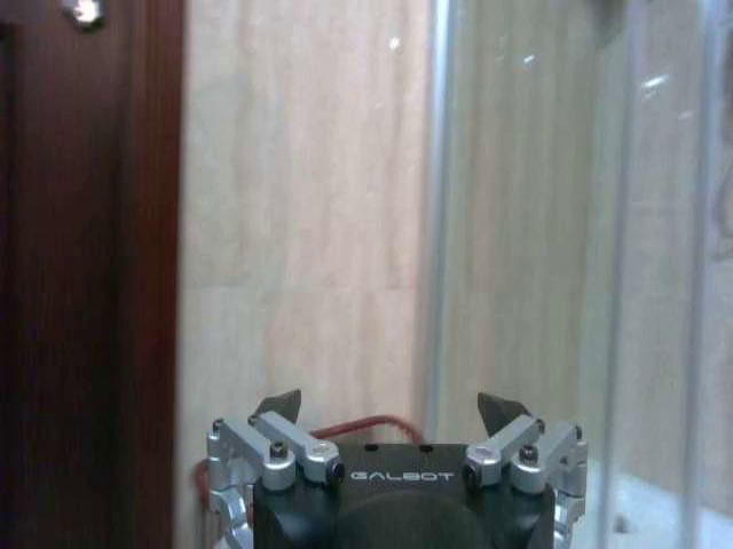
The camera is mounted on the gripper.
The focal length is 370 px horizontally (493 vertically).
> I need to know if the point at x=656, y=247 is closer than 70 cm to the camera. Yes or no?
Yes
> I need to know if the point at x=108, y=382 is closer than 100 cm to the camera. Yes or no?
Yes
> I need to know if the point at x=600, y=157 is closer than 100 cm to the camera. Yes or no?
Yes
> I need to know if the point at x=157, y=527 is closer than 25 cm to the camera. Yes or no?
No
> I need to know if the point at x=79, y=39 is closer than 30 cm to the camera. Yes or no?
No
